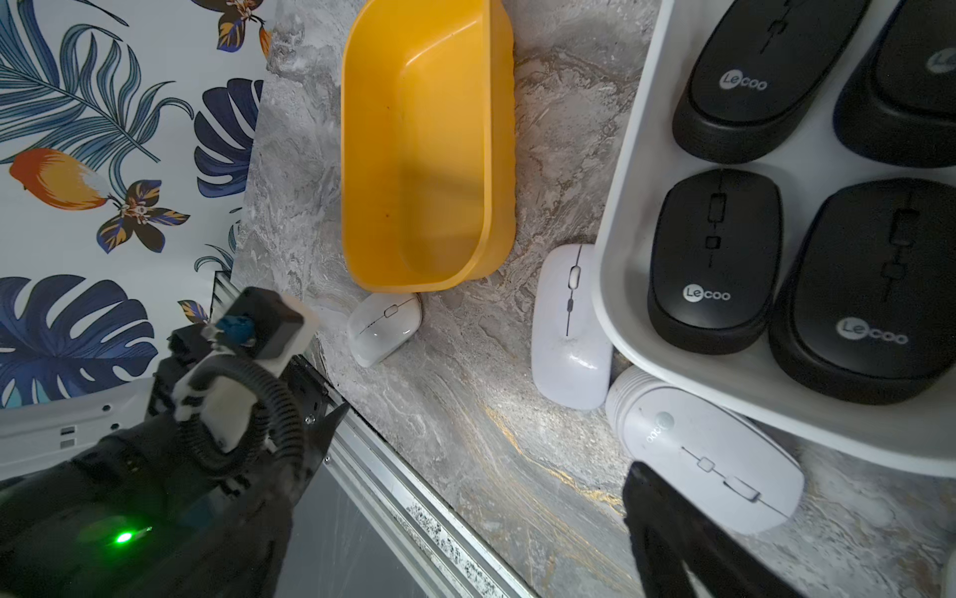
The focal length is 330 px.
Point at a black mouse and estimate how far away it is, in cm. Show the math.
Pixel: (775, 46)
Edge pixels: (711, 35), (813, 97)
Size in the image = √((813 - 711)² + (97 - 35)²) = 119 px
True size ≈ 5.9 cm
Distance = focal length · true size / size in the image = 330 · 5.9 / 119 = 16.4 cm
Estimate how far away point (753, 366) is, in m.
0.183
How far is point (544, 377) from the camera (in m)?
0.247
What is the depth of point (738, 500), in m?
0.182
